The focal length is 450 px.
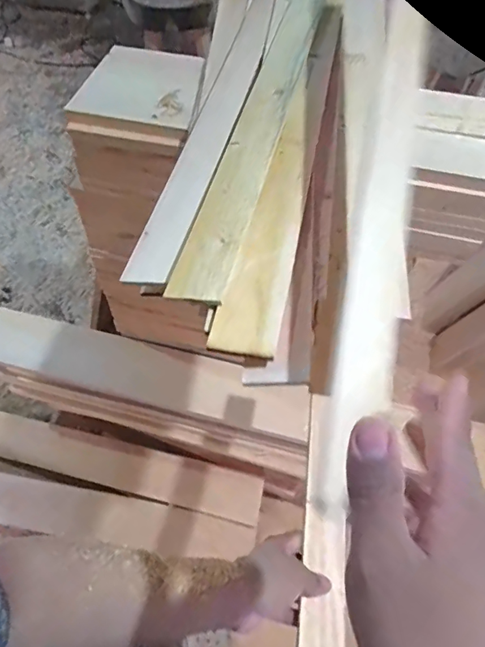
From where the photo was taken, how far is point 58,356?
3.740 feet

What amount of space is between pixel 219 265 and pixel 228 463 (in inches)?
37.72

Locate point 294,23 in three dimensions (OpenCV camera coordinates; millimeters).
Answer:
(75, -432, 643)

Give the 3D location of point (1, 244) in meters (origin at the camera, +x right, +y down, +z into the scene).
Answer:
(-0.957, -0.315, 1.749)

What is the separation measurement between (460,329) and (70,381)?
1.19 meters

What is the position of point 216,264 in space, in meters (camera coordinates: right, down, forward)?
(-0.023, -0.052, 0.390)

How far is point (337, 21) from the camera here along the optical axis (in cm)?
66.6

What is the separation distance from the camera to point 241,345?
0.35 meters

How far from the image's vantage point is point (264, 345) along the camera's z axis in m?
0.35

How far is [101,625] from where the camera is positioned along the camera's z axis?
365mm

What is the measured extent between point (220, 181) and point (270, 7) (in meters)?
0.44

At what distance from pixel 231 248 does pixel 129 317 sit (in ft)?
2.47

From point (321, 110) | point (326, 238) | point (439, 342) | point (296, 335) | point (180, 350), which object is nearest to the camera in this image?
point (296, 335)

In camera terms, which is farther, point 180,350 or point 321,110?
point 180,350

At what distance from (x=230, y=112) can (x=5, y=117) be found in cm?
215.3

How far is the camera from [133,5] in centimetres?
178.2

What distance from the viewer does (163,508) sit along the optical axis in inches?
49.08

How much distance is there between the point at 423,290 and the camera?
1.73 m

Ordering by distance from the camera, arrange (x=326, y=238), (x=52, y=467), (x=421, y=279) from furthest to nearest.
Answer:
(x=421, y=279) → (x=52, y=467) → (x=326, y=238)

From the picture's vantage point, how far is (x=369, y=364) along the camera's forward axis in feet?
1.03

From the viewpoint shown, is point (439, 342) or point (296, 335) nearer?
point (296, 335)

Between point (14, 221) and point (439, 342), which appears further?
point (14, 221)

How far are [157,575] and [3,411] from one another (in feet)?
4.12
